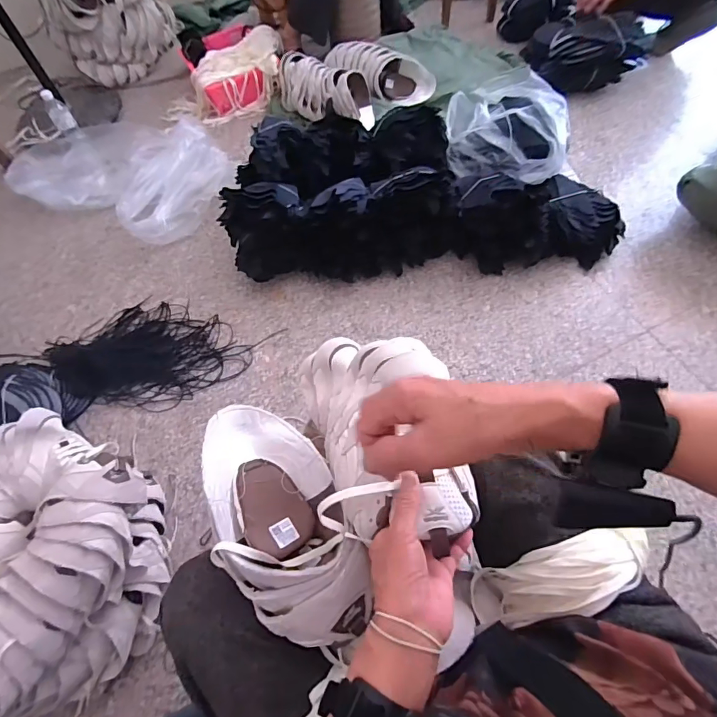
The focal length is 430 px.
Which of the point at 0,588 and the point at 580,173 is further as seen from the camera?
the point at 580,173

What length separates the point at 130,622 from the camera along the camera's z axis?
2.490 ft

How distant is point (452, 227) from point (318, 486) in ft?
2.704

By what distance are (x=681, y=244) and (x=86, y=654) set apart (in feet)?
5.434

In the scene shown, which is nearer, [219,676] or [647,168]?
[219,676]

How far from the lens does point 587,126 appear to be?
1.483 m

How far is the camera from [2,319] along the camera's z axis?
1227 millimetres

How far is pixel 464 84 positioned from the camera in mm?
1508

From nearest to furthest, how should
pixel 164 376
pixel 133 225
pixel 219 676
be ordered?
pixel 219 676, pixel 164 376, pixel 133 225

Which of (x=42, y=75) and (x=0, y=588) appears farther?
(x=42, y=75)

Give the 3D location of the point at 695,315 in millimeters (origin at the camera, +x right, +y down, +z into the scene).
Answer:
(850, -108, 1089)

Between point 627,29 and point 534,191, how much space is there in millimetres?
909

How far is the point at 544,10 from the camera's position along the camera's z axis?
1688 mm

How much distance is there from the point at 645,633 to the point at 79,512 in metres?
0.753

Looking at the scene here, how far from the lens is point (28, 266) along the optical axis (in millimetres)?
1293

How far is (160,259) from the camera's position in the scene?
1302mm

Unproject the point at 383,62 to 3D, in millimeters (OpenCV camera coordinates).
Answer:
(86, -1027, 1497)

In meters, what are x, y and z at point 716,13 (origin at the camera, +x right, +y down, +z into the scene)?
(1.303, -1.258, 1.574)

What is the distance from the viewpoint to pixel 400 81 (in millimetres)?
1572

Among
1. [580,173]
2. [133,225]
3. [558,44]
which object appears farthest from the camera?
[558,44]

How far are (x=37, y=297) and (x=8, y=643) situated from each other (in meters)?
0.957

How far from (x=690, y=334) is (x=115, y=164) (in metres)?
1.819

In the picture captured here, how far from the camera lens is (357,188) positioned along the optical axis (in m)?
1.081
